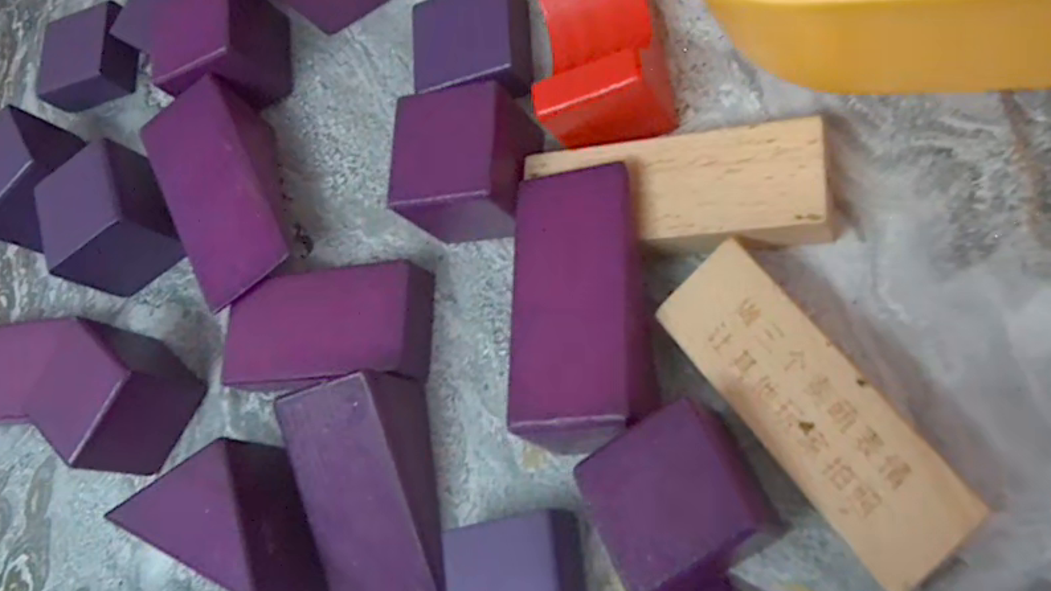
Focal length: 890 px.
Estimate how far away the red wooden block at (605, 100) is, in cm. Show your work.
Real span ≈ 3.3 cm
Edge pixels: (537, 115), (670, 87)
Apparent span = √((670 − 537)² + (115 − 87)²) = 136 px
Depth = focal length × real span / apparent span = 890 × 3.3 / 136 = 21.6 cm
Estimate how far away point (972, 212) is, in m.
0.199
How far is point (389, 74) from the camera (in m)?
0.276
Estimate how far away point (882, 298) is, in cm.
20.2
